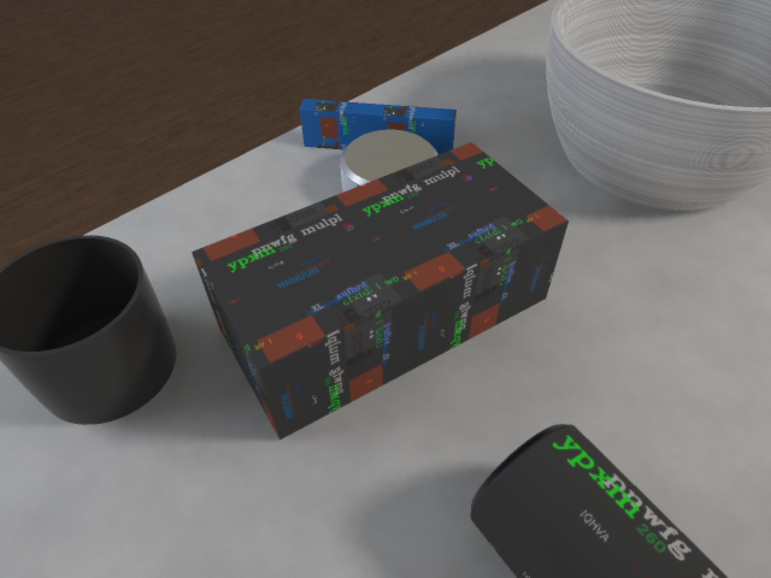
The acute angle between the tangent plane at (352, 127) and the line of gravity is 0°.
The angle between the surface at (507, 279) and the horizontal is 90°.
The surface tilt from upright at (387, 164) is 90°.
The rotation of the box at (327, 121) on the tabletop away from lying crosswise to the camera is 8°.
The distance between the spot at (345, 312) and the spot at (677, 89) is 47 centimetres.
